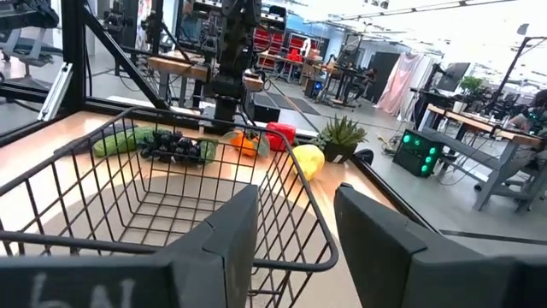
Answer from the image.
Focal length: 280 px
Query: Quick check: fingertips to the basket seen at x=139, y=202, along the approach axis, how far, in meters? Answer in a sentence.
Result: The along-axis distance from the fingertips to the basket seen at x=139, y=202 works out to 0.249 meters.
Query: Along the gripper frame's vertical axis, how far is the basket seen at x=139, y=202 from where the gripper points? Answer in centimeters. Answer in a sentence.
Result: In the end effector's frame, the vertical correction needed to align with the basket seen at x=139, y=202 is 15.1 centimeters down.
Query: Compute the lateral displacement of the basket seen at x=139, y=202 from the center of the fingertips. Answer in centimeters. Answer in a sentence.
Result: The lateral offset of the basket seen at x=139, y=202 from the gripper fingertips is 20.2 centimeters left.
